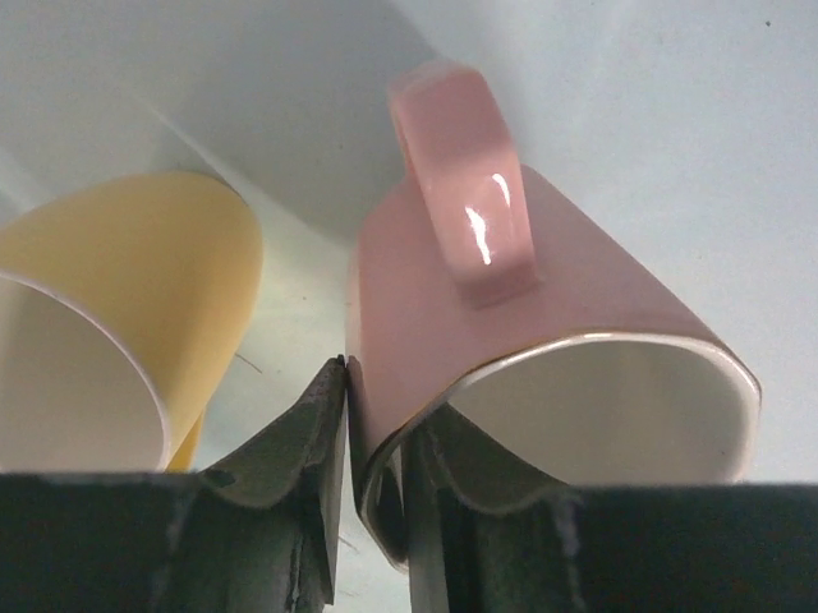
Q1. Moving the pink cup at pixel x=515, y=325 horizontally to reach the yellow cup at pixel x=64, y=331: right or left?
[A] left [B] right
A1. A

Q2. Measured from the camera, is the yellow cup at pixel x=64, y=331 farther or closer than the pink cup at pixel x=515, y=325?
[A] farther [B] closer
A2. A

